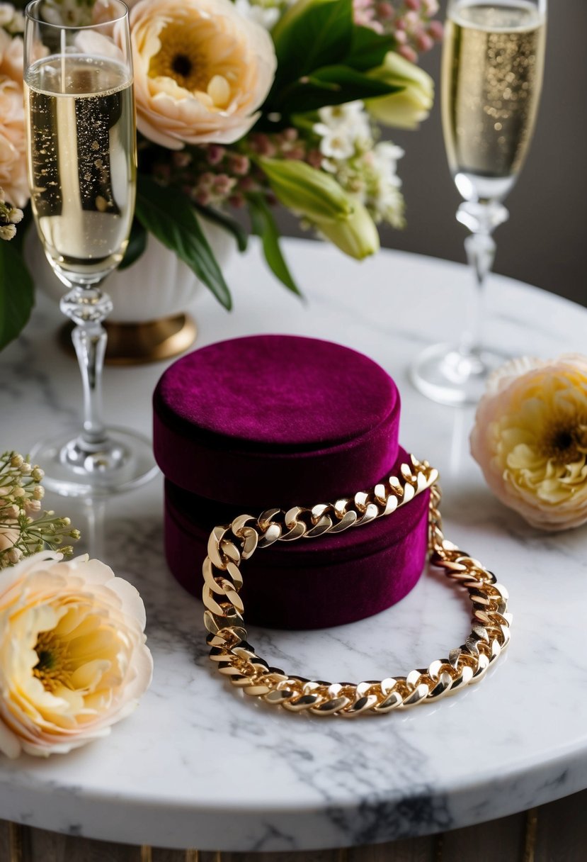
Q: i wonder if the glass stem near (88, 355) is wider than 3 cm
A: no
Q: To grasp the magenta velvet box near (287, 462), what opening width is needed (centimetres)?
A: 11.7
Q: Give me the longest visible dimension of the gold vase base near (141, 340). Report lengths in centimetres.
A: 7.5
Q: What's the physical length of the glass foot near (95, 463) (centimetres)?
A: 6.0
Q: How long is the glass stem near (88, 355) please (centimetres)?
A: 7.9
